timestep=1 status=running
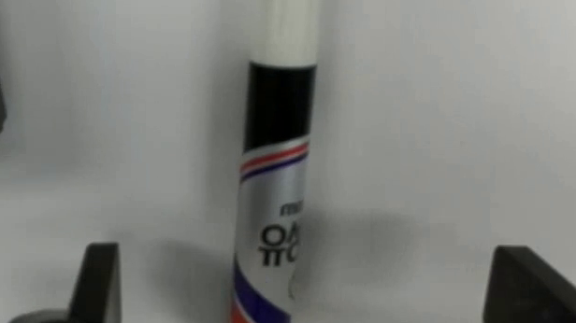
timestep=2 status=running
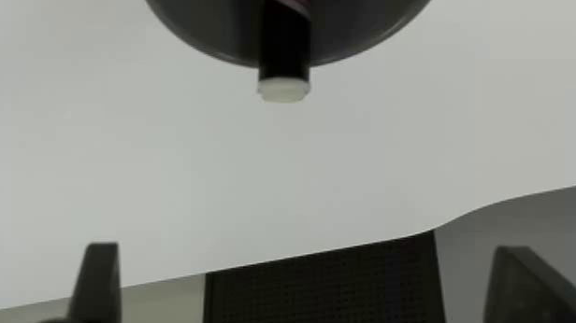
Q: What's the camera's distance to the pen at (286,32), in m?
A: 0.21 m
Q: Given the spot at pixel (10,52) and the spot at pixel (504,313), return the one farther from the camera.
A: the spot at pixel (10,52)
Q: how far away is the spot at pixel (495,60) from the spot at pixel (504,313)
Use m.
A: 0.28 m
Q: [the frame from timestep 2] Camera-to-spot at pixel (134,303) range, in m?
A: 1.04 m
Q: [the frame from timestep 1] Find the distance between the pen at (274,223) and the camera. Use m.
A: 0.16 m
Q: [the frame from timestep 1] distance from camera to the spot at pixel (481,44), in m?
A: 0.17 m
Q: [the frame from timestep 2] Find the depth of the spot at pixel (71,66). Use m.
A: 0.40 m
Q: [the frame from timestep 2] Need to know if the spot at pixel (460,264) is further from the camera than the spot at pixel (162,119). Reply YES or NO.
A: YES
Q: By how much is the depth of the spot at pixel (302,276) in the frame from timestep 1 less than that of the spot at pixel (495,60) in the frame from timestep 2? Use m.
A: 0.23 m
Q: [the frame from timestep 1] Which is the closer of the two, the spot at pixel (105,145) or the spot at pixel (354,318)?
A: the spot at pixel (105,145)
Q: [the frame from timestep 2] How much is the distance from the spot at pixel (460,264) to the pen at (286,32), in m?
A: 0.72 m
